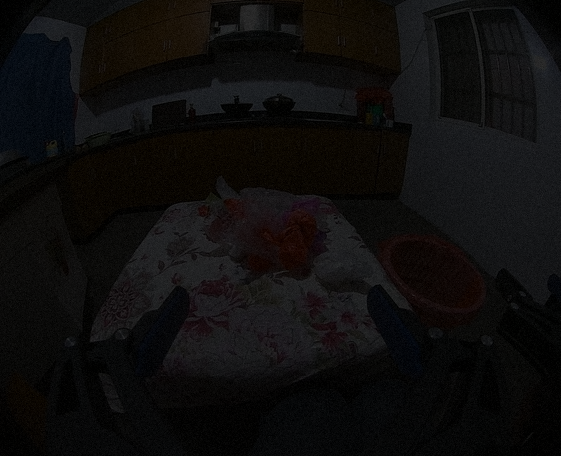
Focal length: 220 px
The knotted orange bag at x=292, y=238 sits 0.369 m from the camera.
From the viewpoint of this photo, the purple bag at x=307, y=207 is 0.423 m away.
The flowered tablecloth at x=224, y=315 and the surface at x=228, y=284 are 0.073 m apart.
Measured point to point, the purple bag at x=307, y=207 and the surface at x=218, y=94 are 2.130 m apart.
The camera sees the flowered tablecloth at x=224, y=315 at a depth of 0.298 m.
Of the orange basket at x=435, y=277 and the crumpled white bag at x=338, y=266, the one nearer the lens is the crumpled white bag.
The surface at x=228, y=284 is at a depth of 0.361 m.
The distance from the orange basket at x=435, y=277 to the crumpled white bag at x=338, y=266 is 0.379 m.
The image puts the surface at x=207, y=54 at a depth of 1.420 m.
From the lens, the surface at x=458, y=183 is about 1.259 m away.
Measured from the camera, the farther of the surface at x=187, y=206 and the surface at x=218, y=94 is the surface at x=218, y=94.
